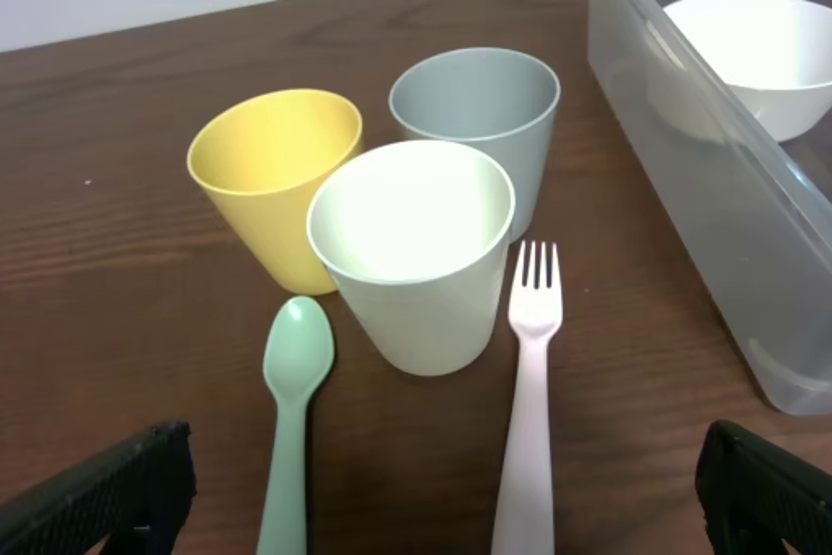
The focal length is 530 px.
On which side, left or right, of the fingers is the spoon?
left
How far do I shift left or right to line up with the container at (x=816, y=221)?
11.9 cm to the right
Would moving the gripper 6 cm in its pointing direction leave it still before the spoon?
yes
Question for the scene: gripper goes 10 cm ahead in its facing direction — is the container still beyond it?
no
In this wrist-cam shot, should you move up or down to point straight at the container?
up
